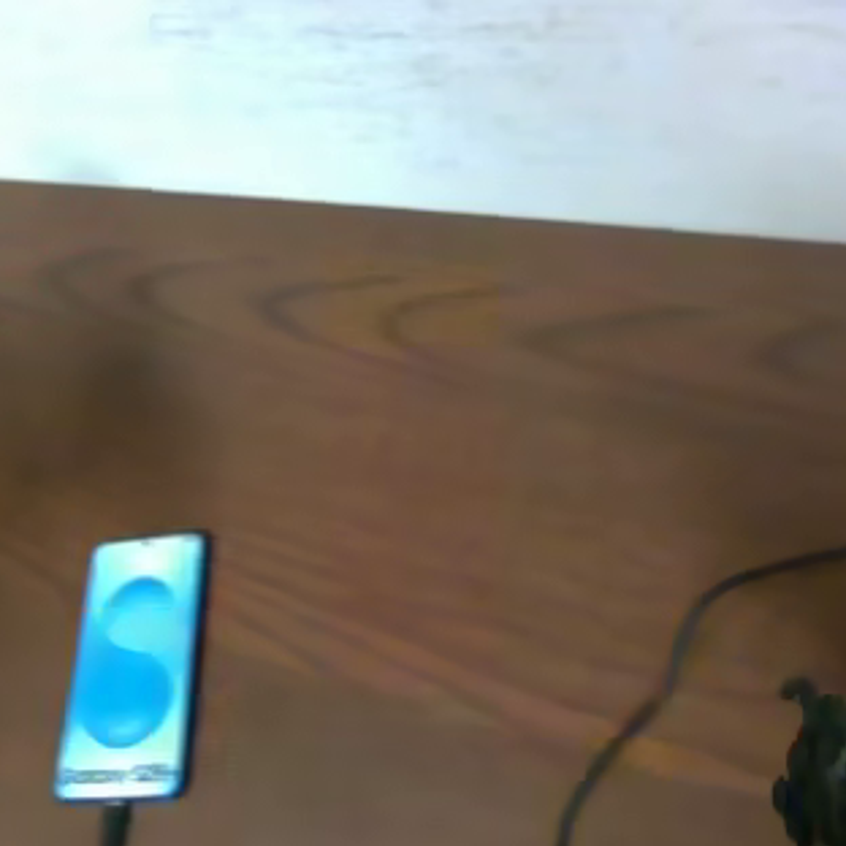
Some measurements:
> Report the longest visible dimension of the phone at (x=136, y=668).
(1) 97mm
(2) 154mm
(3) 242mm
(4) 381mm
(2)
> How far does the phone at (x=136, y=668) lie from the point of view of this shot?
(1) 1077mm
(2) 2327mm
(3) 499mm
(3)
